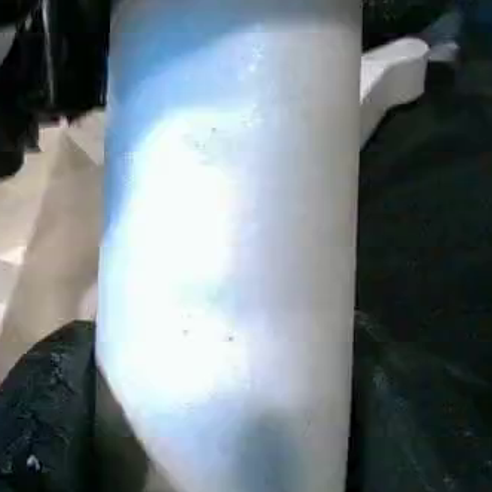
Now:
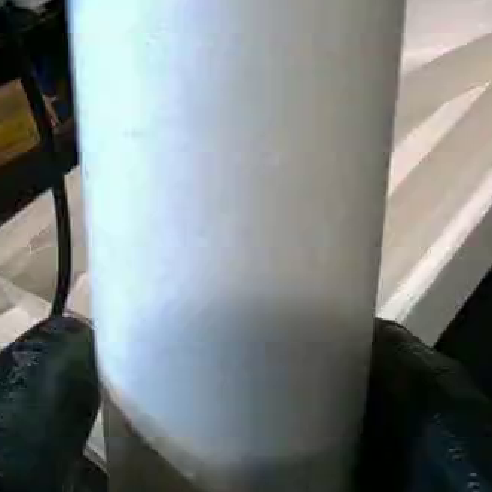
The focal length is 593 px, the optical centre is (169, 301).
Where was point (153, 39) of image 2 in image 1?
moved
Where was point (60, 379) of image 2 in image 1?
on the gripper
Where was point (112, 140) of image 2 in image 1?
moved
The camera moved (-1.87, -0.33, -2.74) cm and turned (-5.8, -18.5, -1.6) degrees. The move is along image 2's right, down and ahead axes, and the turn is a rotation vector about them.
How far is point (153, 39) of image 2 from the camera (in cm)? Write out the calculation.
Same point in image 1: it moved, so can't triangulate
Depth ≈ 6.3 cm
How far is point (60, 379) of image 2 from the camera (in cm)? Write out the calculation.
Same point in image 1: it moves with the camera, so can't triangulate
Depth ≈ 8.3 cm
